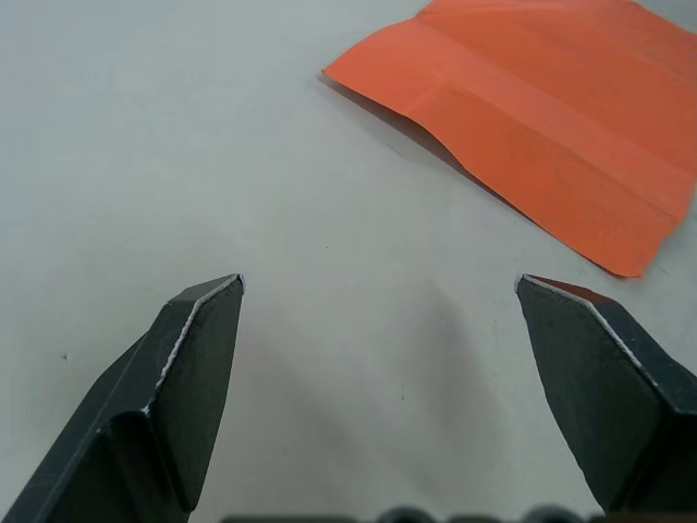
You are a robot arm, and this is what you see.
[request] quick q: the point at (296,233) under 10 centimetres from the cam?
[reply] Nope
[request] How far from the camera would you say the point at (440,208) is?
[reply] Roughly 15.2 centimetres
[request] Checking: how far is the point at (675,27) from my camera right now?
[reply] Roughly 23.1 centimetres
